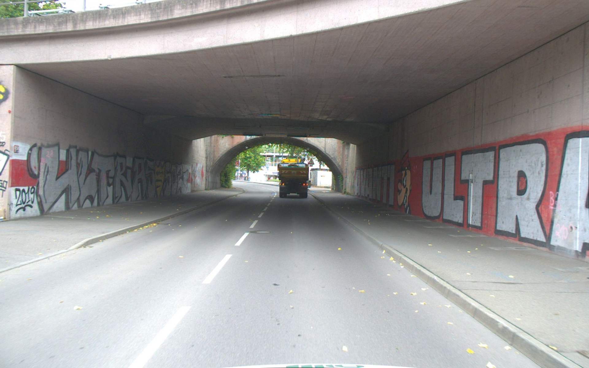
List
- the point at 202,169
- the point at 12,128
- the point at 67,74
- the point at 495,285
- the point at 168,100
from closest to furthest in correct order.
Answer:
the point at 495,285, the point at 12,128, the point at 67,74, the point at 168,100, the point at 202,169

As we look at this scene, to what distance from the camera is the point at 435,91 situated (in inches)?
698

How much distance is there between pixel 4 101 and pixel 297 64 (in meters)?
8.84

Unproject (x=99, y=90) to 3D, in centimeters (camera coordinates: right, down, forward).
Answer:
(-769, -333, 1905)

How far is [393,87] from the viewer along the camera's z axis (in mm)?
16975

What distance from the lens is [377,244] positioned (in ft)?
41.4

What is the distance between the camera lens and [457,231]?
15.4 meters

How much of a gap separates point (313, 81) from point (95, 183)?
10.8 metres

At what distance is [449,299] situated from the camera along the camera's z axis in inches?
266

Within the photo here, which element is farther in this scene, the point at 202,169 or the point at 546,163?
the point at 202,169

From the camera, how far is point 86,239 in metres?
11.8

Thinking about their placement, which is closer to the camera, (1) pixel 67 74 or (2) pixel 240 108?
(1) pixel 67 74

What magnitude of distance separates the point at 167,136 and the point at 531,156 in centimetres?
2566

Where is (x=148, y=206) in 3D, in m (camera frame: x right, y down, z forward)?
(-7.42, 1.18, 24.37)

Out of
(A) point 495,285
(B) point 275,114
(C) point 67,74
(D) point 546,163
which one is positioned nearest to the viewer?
(A) point 495,285

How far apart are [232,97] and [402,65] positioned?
28.2 feet

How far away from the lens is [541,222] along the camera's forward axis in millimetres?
11309

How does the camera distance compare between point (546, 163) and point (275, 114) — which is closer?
point (546, 163)

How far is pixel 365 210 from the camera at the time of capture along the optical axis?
26.4 m

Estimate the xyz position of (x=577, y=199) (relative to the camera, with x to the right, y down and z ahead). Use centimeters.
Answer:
(558, 36, 994)

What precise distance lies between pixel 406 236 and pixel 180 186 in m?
26.8

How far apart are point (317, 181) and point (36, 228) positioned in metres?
66.0

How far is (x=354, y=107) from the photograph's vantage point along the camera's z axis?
22.4 meters
